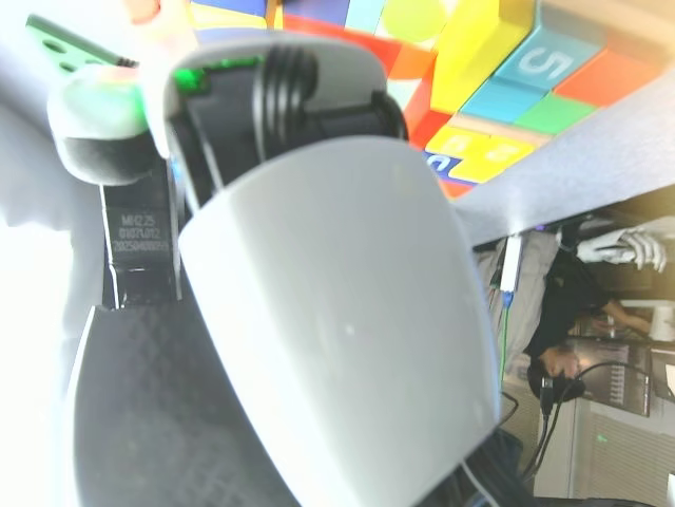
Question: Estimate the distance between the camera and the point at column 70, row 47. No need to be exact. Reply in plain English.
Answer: Maybe 21 centimetres.

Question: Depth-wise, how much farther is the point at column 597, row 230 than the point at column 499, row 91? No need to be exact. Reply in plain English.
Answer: Roughly 91 centimetres farther from the camera.

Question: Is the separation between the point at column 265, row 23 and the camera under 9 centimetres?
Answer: Nope

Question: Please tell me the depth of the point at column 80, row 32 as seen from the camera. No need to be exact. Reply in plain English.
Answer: Roughly 20 centimetres.

